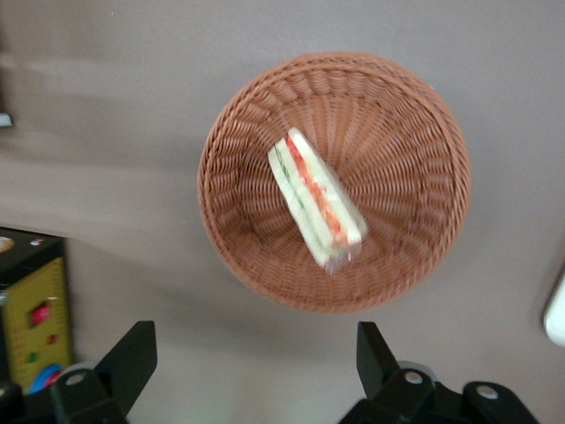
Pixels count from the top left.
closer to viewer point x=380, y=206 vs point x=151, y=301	point x=380, y=206
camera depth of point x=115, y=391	4.5 inches
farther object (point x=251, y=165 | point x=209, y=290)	point x=209, y=290
